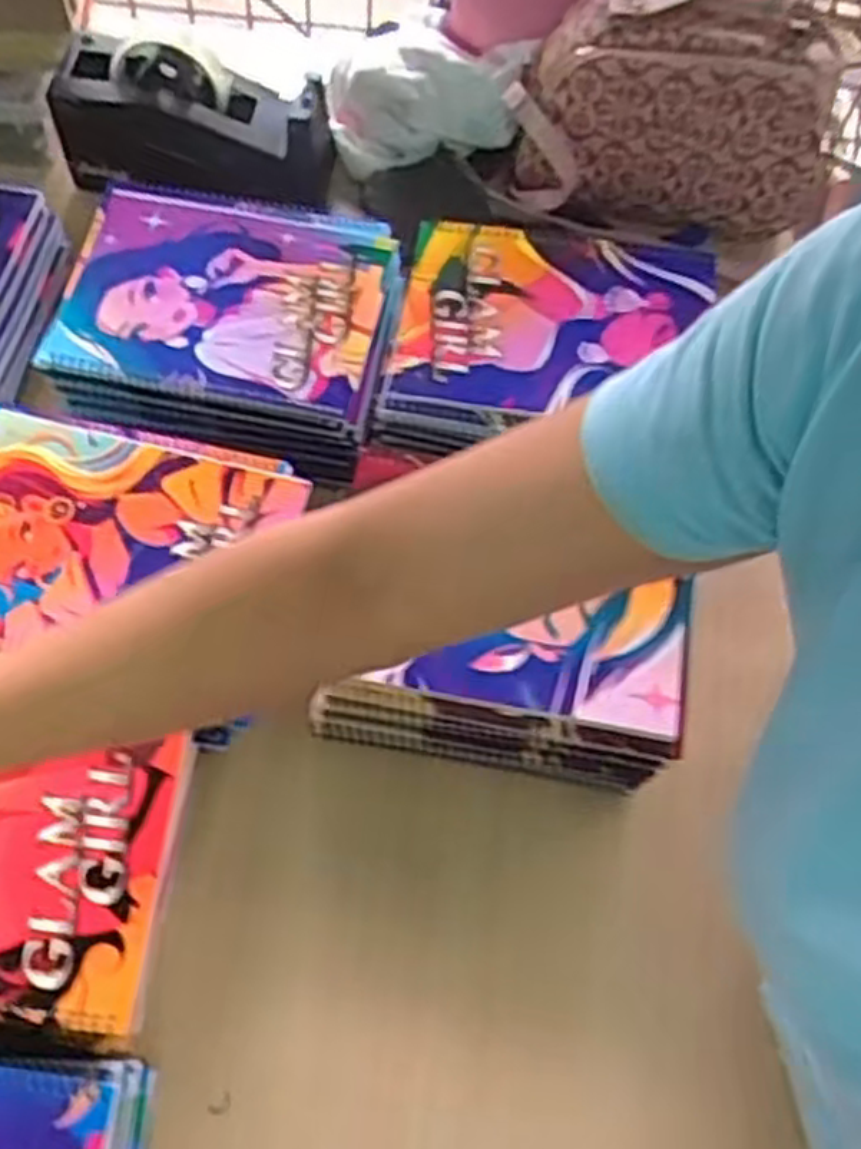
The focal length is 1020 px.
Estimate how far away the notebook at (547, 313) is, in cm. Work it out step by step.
Opposite edges: (411, 268), (713, 302)
Real size ≈ 19.5 cm
Size in the image = √((713 − 411)² + (302 − 268)²) = 304 px
Depth = focal length × real size ÷ size in the image = 1020 × 19.5 ÷ 304 = 65.4 cm
